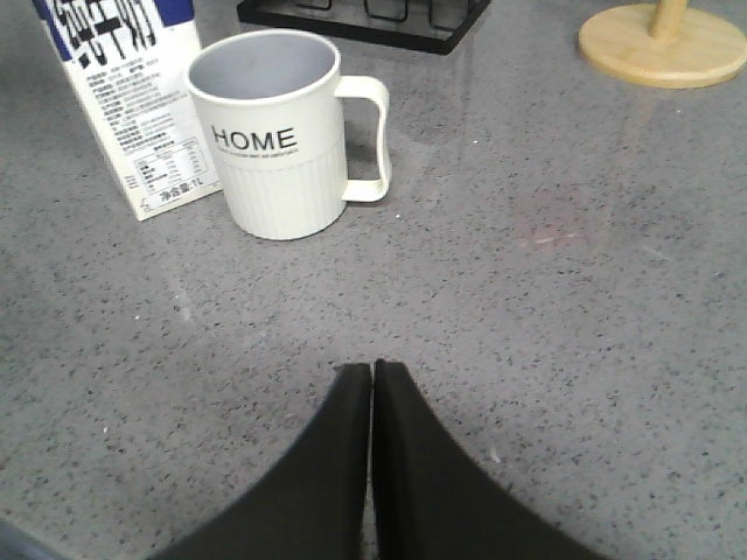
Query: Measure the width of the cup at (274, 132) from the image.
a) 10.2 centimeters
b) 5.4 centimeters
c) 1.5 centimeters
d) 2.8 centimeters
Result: a
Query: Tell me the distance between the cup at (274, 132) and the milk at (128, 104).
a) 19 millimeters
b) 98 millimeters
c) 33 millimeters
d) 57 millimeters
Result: b
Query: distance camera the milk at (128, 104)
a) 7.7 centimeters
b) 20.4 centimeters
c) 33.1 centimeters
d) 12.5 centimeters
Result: c
